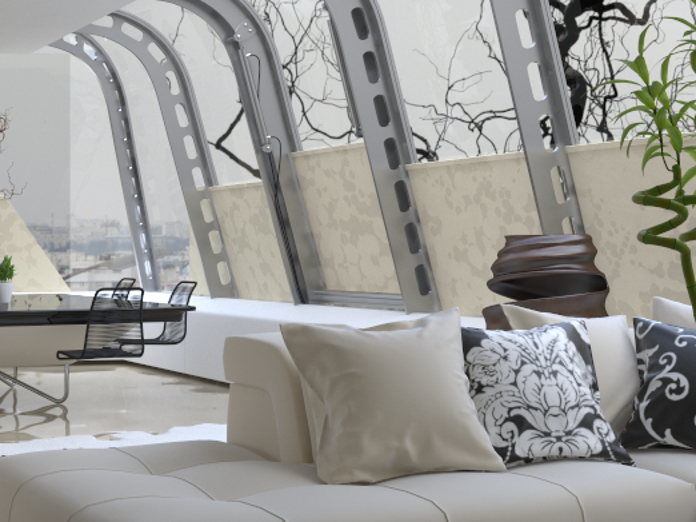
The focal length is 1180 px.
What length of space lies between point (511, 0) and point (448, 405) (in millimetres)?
3569

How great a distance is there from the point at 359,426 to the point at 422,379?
0.24 m

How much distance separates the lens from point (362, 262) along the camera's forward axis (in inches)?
348

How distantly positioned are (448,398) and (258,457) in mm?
729

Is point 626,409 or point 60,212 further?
point 60,212

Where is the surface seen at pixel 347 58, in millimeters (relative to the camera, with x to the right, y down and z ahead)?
(-7, -1337, 7816)

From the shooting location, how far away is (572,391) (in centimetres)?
382

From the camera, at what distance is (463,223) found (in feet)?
25.2

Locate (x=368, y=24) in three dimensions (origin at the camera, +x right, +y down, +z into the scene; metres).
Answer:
(0.13, -1.57, 7.91)

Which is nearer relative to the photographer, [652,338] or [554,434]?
[554,434]

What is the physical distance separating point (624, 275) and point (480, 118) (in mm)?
1380

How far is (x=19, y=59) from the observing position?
1131 centimetres

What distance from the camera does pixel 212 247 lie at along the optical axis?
10.9m

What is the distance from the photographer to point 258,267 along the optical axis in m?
10.3

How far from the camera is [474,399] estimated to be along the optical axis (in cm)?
378

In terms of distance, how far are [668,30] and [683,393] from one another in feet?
8.54

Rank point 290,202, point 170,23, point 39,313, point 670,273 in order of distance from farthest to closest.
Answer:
1. point 170,23
2. point 290,202
3. point 39,313
4. point 670,273

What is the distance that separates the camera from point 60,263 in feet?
39.9

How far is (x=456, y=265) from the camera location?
7890mm

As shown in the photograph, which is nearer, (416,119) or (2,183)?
(416,119)

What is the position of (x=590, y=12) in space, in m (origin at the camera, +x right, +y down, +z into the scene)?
(1.27, -1.31, 6.37)

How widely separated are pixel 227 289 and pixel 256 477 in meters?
7.38

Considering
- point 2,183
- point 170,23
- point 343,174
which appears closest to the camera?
point 343,174
